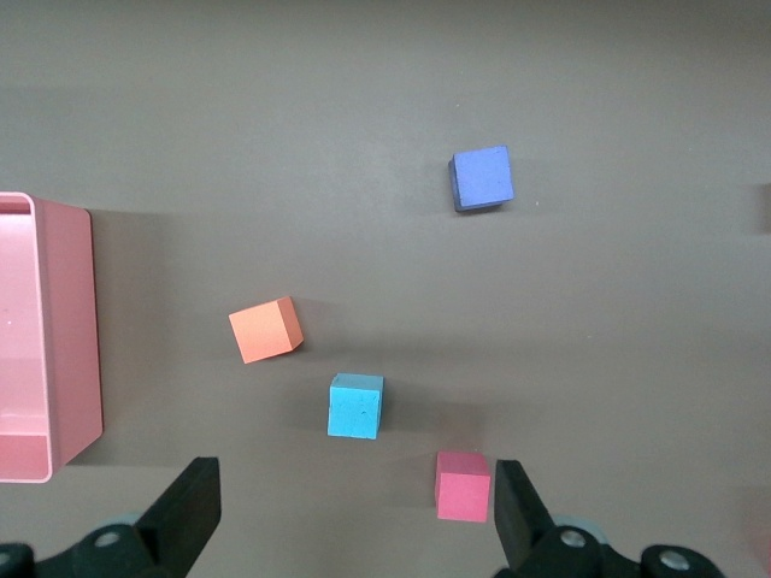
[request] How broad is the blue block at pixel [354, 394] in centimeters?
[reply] 5.9cm
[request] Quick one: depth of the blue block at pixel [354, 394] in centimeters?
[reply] 53.8cm
